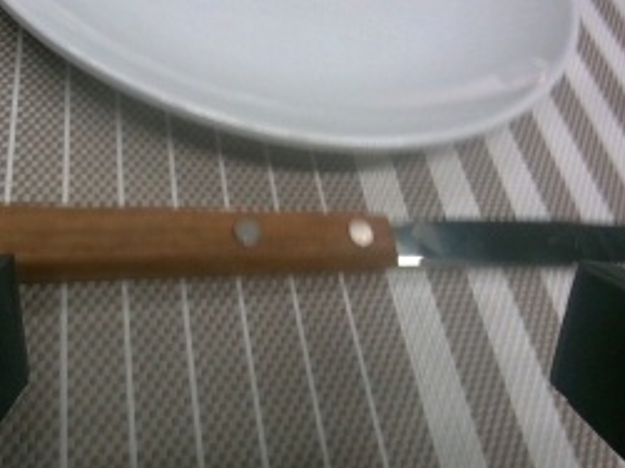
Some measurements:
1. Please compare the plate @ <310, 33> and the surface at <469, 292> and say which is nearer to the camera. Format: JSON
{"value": "surface at <469, 292>"}
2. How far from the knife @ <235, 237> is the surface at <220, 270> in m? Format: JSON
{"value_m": 0.008}
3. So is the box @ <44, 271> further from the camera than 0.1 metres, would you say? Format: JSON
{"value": null}
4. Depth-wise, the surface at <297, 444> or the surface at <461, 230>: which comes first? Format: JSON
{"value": "surface at <297, 444>"}
